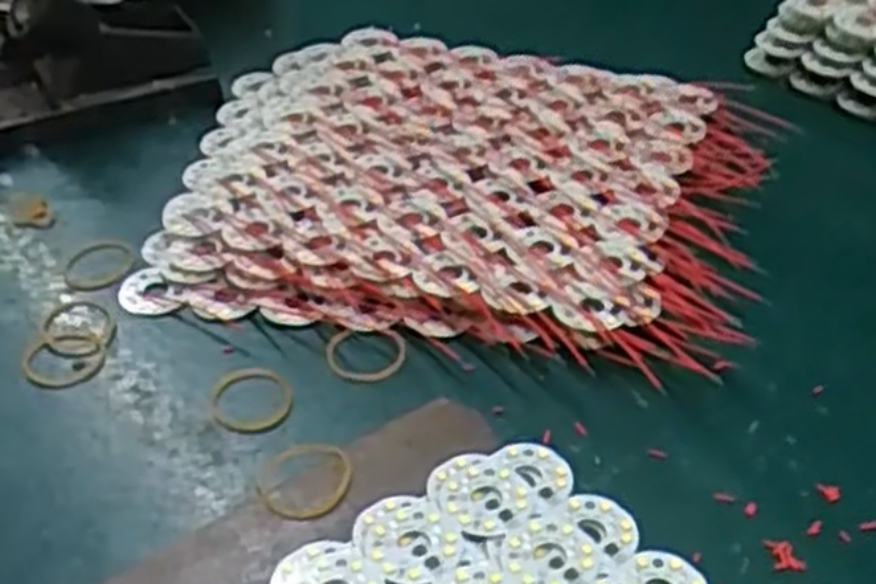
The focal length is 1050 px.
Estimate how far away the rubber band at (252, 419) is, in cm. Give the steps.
Edge pixels: (210, 400), (293, 400)
Actual size ≈ 3.3 cm
Size in pixels = 293 - 210 = 83 px
Distance = focal length · actual size / size in pixels = 1050 · 3.3 / 83 = 41.7 cm
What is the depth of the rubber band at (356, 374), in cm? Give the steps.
Edge pixels: (325, 356), (406, 356)
Actual size ≈ 3.3 cm
Size in pixels = 406 - 325 = 81 px
Distance = focal length · actual size / size in pixels = 1050 · 3.3 / 81 = 42.8 cm
